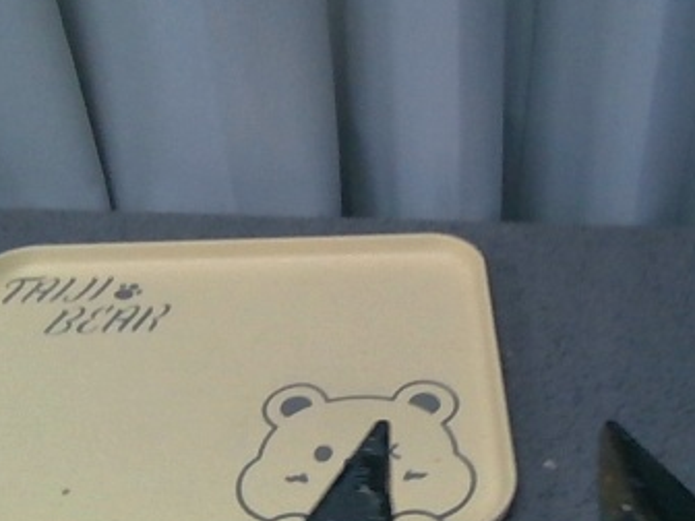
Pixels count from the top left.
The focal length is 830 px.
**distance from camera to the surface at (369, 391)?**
42.1 cm

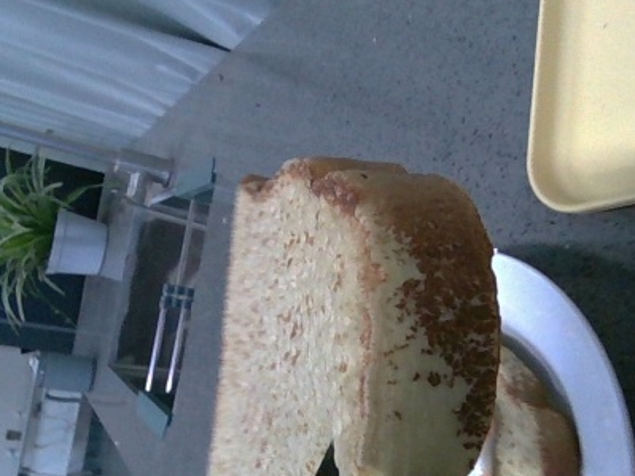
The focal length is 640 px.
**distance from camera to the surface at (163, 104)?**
122.1 cm

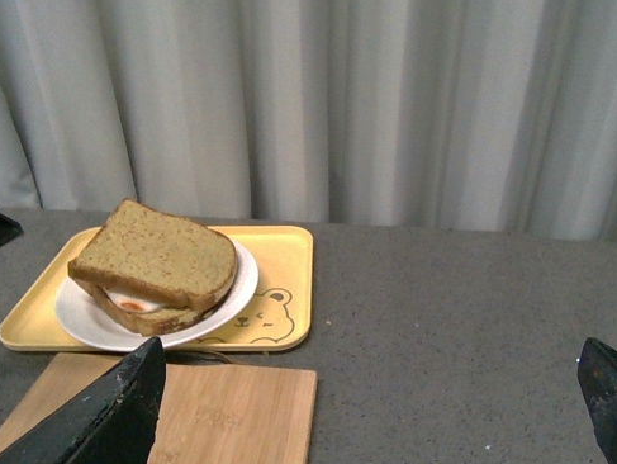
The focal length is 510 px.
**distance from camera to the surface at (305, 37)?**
59.9 cm

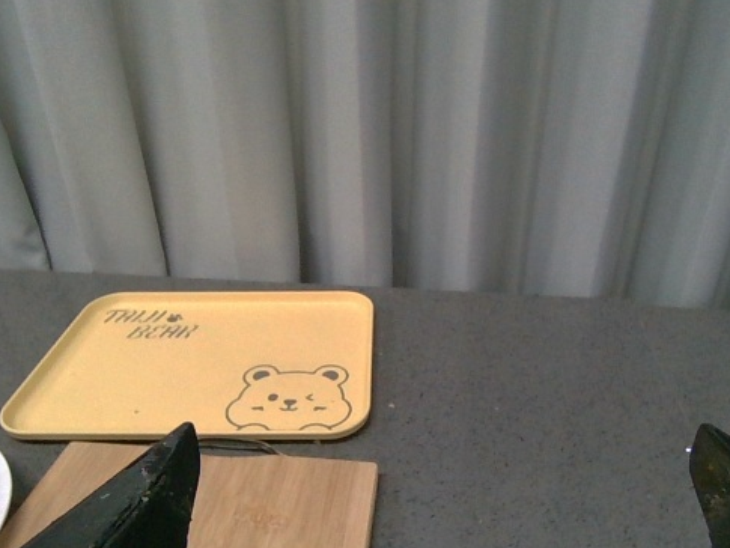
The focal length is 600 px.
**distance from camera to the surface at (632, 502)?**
42.0 cm

